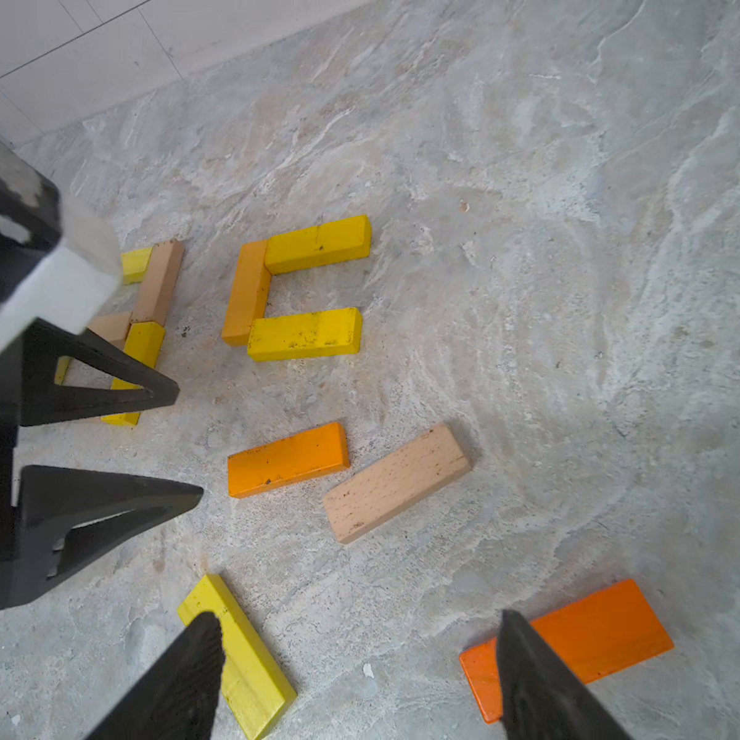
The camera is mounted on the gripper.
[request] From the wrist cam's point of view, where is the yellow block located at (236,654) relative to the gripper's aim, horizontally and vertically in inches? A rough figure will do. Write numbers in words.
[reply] three inches to the left; six inches down
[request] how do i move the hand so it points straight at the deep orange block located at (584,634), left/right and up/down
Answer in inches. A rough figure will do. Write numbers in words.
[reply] four inches to the right; four inches down
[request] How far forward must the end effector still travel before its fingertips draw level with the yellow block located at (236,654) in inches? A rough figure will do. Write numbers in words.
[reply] four inches
